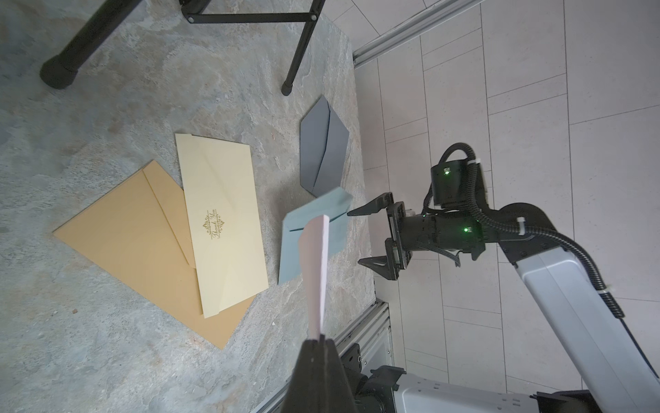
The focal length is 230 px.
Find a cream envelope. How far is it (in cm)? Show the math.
Position in the image: (216, 162)
Opposite edges: (189, 225), (258, 215)
Apparent size = √((258 − 189)² + (225 − 215)²) = 70 px
Physical size ≈ 9.9 cm
Distance from the camera = focal length × physical size ÷ apparent size = 230 × 9.9 ÷ 70 = 32.5 cm
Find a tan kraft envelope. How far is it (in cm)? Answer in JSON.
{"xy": [131, 231], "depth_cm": 24.4}
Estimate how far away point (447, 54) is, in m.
0.58
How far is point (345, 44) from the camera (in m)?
0.63
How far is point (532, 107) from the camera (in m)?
0.51
